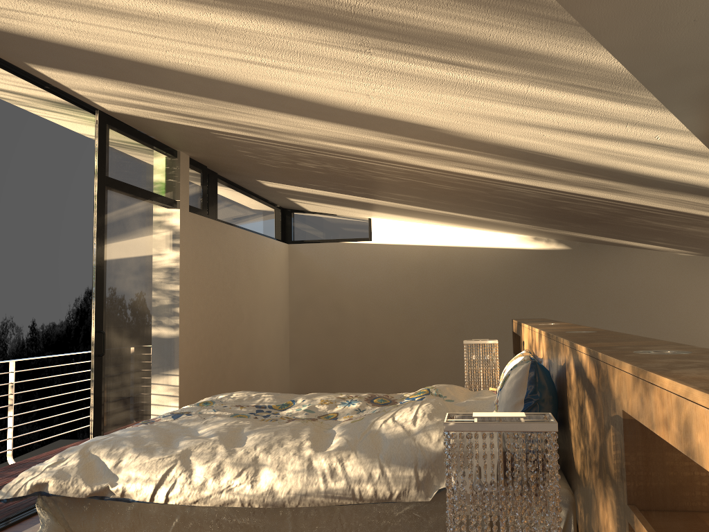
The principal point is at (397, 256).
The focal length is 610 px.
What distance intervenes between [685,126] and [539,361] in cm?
137

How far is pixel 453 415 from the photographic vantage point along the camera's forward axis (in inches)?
56.1

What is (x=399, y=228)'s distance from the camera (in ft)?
26.0

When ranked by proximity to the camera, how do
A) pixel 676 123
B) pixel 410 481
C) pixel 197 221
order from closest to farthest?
pixel 410 481, pixel 676 123, pixel 197 221

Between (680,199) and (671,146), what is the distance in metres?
1.40

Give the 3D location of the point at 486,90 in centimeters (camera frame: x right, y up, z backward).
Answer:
(41, 76, -278)

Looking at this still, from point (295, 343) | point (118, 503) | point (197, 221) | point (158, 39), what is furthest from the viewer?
point (295, 343)

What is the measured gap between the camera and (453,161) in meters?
4.23

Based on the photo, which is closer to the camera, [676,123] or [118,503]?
[118,503]

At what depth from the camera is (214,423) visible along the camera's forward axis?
2765 millimetres

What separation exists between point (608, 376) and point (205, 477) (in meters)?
1.52

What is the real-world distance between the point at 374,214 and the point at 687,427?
6.74m

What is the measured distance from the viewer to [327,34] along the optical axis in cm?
240

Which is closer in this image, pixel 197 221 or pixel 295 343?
pixel 197 221

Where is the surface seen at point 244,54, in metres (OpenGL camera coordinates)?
(-0.68, 0.91, -2.74)

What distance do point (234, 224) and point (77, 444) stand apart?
2545mm

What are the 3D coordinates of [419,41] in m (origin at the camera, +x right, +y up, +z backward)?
(0.09, 0.83, -2.36)

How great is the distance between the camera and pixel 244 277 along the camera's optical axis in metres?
6.52

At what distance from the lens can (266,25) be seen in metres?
2.39

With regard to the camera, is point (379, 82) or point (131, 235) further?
point (131, 235)

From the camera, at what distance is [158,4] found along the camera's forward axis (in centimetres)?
234

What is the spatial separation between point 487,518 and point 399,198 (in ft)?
16.3

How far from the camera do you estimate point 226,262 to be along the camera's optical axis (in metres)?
6.06
